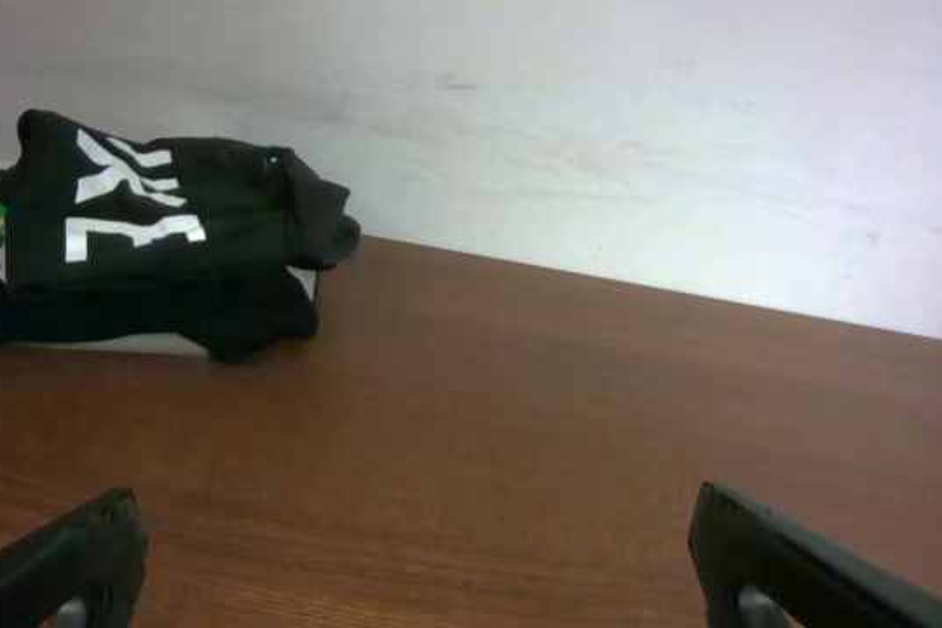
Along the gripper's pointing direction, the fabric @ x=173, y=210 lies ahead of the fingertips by 0.321 meters.
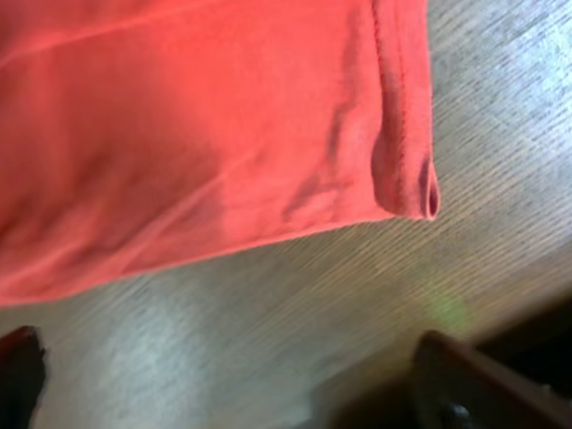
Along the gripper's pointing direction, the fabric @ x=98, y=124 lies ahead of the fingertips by 0.071 meters.
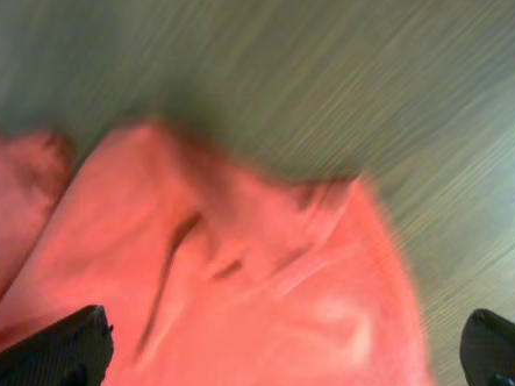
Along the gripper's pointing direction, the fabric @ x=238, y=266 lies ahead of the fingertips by 0.160 meters.
